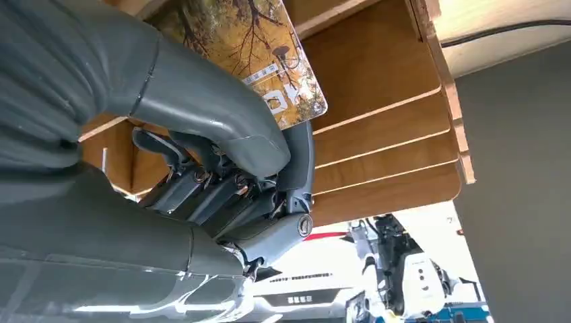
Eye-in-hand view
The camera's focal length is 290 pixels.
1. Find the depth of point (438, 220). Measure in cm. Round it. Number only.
87
